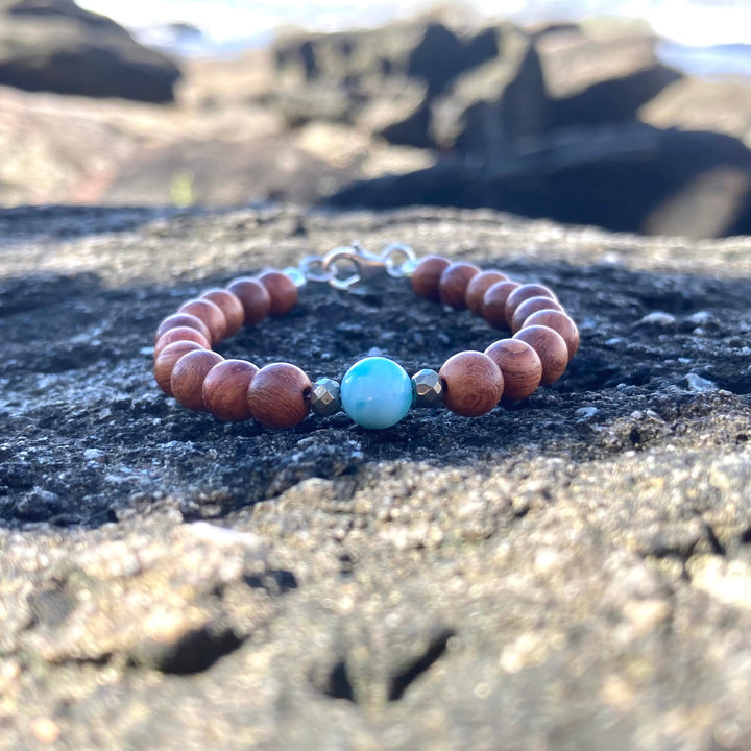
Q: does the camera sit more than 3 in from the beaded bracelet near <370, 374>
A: yes
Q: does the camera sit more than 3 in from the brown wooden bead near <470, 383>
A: yes
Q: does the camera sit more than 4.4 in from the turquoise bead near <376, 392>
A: yes
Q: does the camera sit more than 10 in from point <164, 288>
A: no
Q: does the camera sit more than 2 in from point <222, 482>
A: yes
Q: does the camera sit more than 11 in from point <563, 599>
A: no
